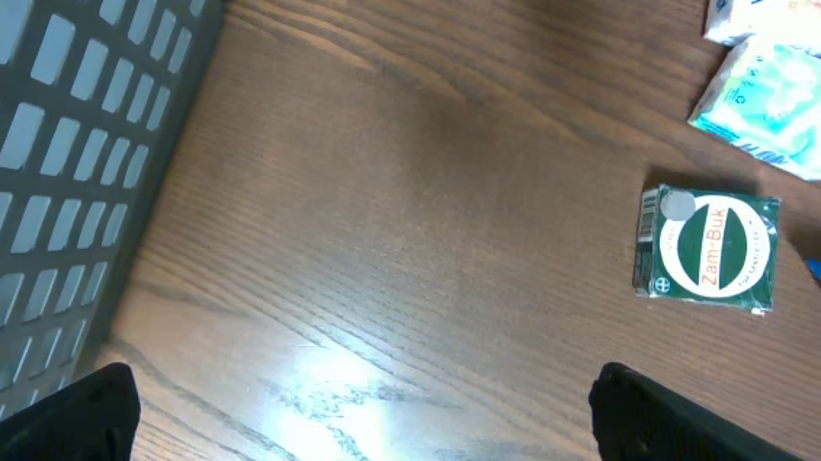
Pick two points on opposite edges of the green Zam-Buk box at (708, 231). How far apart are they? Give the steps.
Physical size ≈ 6.0 cm
Opposite edges: (701, 302), (713, 192)
Size in the image = √((713 − 701)² + (302 − 192)²) = 111 px
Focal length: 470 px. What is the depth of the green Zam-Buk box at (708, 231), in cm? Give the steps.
Depth = focal length × physical size ÷ size in the image = 470 × 6.0 ÷ 111 = 25.4 cm
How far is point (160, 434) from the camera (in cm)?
31.7
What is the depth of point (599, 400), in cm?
9.4
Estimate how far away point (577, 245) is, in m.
0.288
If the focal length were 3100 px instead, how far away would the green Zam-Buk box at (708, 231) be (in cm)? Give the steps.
Depth = focal length × physical size ÷ size in the image = 3100 × 6.0 ÷ 111 = 167.6 cm
